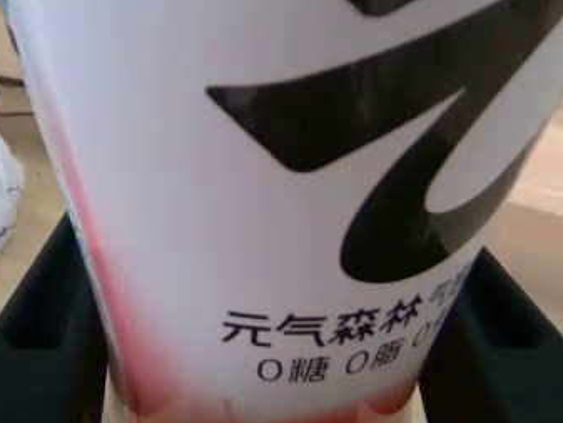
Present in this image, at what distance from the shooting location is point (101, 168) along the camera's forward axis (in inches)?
2.24

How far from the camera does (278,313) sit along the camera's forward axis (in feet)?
0.222

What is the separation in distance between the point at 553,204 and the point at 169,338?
48.7 cm

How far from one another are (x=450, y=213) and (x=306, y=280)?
0.018m

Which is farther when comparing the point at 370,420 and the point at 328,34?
the point at 370,420

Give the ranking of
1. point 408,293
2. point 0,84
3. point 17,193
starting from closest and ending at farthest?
point 408,293 → point 17,193 → point 0,84

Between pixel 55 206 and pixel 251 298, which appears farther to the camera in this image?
pixel 55 206

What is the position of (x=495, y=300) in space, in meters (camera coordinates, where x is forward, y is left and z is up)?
(0.094, -0.034, -0.014)

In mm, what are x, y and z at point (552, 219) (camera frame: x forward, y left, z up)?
(497, -227, -7)

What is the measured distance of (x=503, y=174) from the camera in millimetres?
66

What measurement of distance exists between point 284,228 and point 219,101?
0.054ft

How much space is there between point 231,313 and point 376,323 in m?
0.019

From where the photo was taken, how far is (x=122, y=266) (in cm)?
6.6

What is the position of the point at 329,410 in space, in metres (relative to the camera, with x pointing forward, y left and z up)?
(0.083, -0.007, -0.029)

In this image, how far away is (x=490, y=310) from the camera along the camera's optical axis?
94mm

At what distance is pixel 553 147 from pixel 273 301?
0.461 m

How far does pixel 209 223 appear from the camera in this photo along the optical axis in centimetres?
5.9

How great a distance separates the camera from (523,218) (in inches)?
19.53

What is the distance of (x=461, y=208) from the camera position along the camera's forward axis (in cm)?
6.6

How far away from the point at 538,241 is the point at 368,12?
1.535 feet

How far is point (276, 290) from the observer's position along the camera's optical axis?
0.065m

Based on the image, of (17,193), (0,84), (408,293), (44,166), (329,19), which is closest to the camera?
(329,19)

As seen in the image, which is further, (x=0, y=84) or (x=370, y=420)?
(x=0, y=84)
